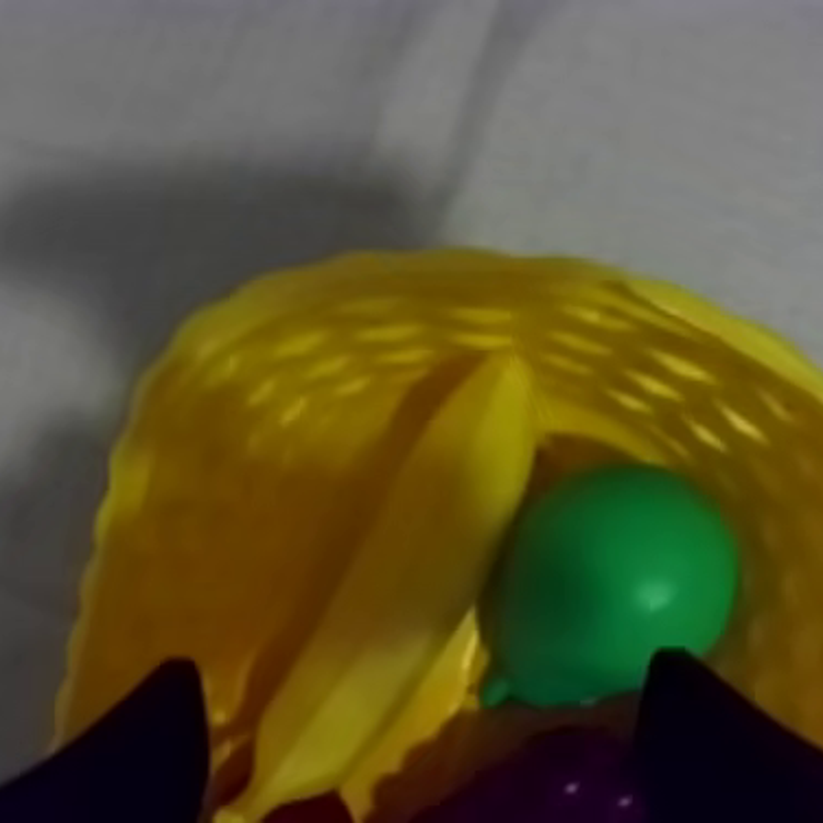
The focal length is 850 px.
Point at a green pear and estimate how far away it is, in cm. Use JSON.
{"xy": [613, 581], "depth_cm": 22.3}
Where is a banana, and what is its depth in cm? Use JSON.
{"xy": [406, 570], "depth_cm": 23.8}
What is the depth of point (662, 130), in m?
0.303
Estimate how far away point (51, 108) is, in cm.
31.8
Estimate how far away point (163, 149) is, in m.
0.314
